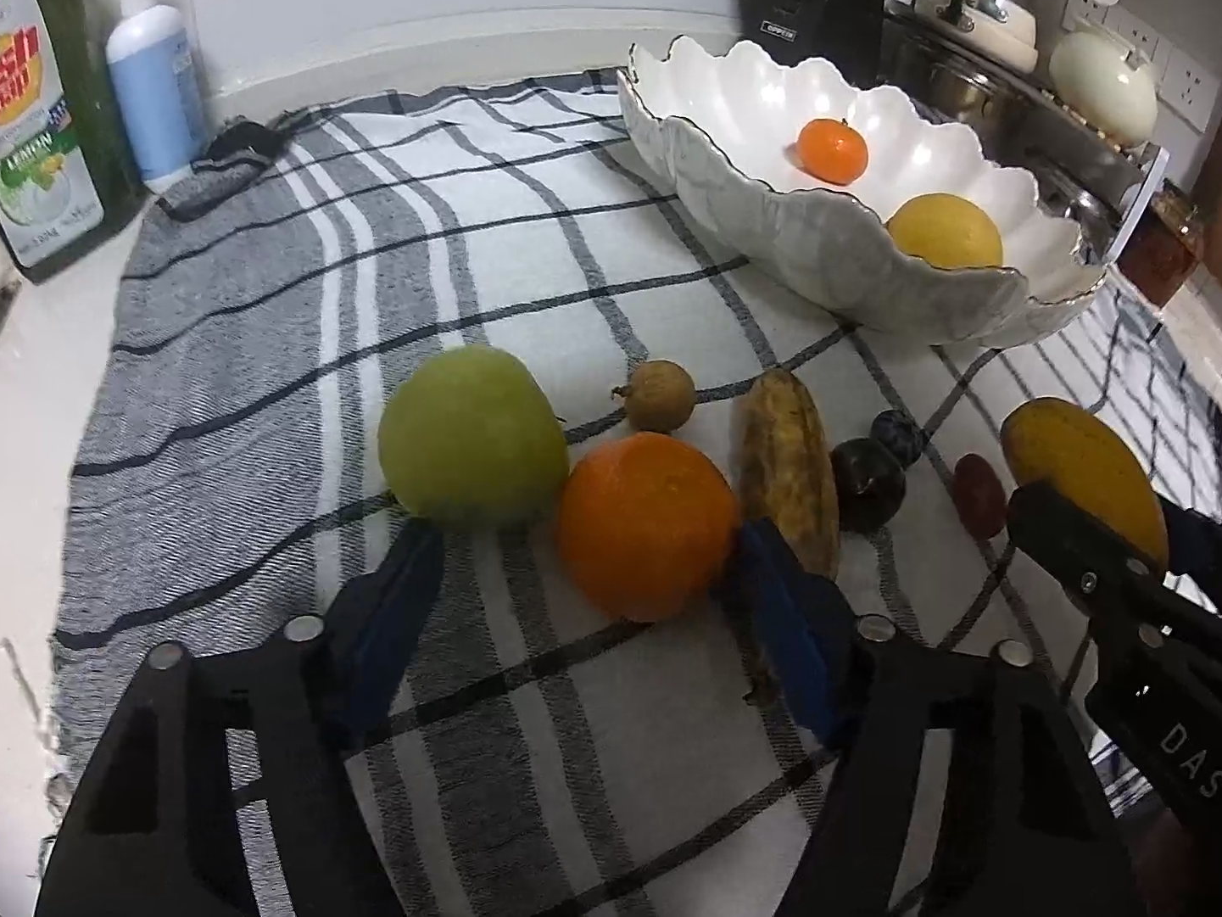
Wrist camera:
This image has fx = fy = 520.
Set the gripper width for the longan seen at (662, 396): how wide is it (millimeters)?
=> 25 mm
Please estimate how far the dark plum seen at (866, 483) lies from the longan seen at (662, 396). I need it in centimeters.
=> 7 cm
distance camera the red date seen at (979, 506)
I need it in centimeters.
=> 14 cm
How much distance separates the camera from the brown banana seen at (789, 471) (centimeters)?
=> 13 cm
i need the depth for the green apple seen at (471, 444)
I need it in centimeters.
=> 11 cm
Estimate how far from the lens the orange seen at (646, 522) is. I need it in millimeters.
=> 104 mm
